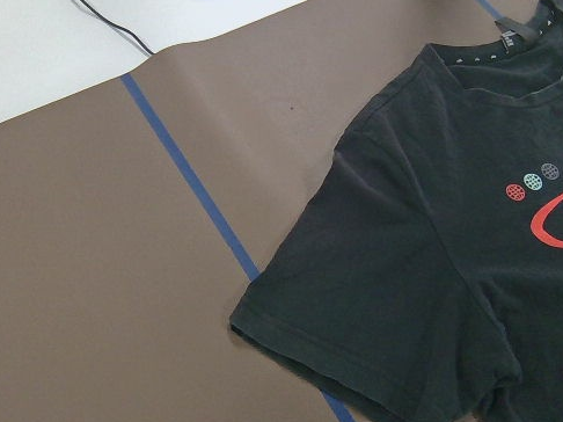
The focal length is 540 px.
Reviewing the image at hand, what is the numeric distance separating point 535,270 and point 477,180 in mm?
97

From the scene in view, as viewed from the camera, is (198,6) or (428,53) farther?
(198,6)

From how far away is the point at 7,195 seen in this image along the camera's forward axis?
46.9 cm

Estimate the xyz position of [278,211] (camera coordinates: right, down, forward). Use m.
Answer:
(-0.002, 0.000, 0.474)

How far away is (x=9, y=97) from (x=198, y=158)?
294 millimetres

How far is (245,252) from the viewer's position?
17.92 inches

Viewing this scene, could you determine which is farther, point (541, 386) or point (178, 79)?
point (178, 79)

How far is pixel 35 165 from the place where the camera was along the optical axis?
1.587ft

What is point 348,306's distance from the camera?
0.434 metres

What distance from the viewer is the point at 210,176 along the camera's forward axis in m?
0.486

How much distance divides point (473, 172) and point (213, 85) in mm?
264

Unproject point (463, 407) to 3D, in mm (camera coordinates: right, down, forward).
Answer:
(136, 147, 397)

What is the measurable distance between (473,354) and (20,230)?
0.379 metres

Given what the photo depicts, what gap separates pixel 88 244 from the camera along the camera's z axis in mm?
452

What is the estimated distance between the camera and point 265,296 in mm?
434

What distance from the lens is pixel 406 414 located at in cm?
39.6

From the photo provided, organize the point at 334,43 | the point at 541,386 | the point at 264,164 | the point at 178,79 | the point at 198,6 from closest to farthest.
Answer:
the point at 541,386 → the point at 264,164 → the point at 178,79 → the point at 334,43 → the point at 198,6

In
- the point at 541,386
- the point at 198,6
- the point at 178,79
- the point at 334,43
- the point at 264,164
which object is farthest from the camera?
the point at 198,6

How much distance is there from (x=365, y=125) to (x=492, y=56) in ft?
0.585

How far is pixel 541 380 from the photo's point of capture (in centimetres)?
41.3

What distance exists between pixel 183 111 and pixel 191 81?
37 millimetres

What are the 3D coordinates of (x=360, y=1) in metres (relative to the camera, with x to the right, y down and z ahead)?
(0.089, -0.235, 0.599)
